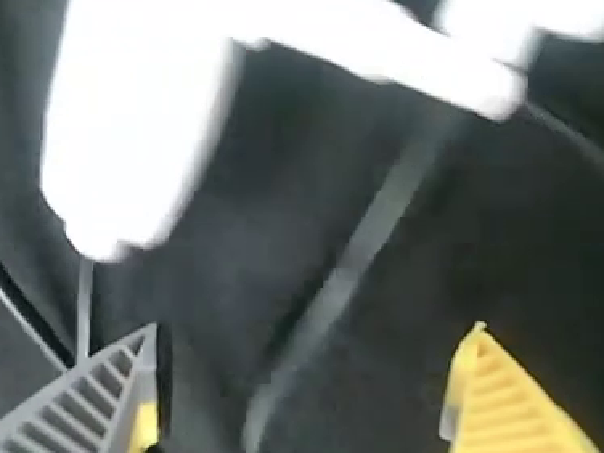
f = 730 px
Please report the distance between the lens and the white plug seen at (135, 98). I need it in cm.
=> Around 9.6 cm.
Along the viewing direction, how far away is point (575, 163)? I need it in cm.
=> Approximately 12.0 cm.
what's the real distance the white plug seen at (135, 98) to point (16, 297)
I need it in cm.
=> My estimate is 4.7 cm.
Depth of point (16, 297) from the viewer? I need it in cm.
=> 12.1 cm or so.
